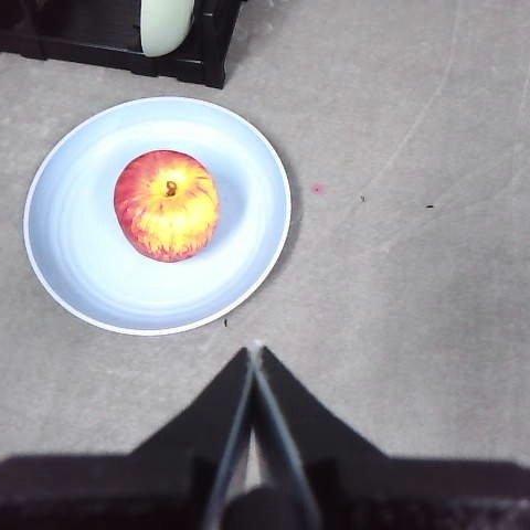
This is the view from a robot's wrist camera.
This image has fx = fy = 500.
Input: will need to grip the blue plate near (88, 267), how wide is it
In centimetres, please.
Output: 19.5
Input: Would you say the apple near (167, 204) is wider than 10cm? (Y/N)
Output: N
Input: Hey, which is nearer the camera, the apple near (167, 204) or the rack near (94, 32)?
Output: apple
Input: Kindly provide the distance between the blue plate near (88, 267) and the rack near (94, 32). In centimetres, please.
Output: 23.1
